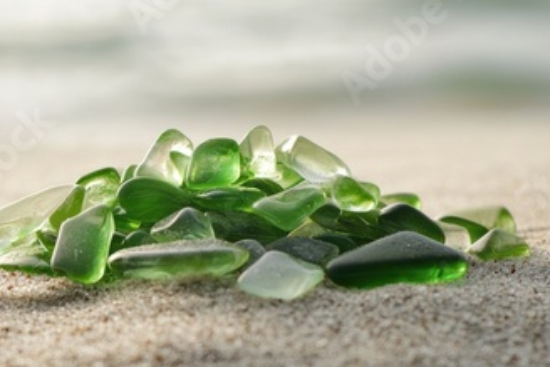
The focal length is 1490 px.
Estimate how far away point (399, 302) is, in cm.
29.5
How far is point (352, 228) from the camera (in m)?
0.343
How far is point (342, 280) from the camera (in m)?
0.309
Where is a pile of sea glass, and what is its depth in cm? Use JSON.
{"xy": [230, 222], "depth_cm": 33.4}
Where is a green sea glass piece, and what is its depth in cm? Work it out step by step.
Location: (180, 260)
Endpoints: (109, 263), (249, 255)
Apparent span = √((249 − 109)² + (263 − 255)²) = 140 px
Physical span ≈ 2.9 cm
Depth = focal length × physical span / apparent span = 1490 × 2.9 / 140 = 30.9 cm
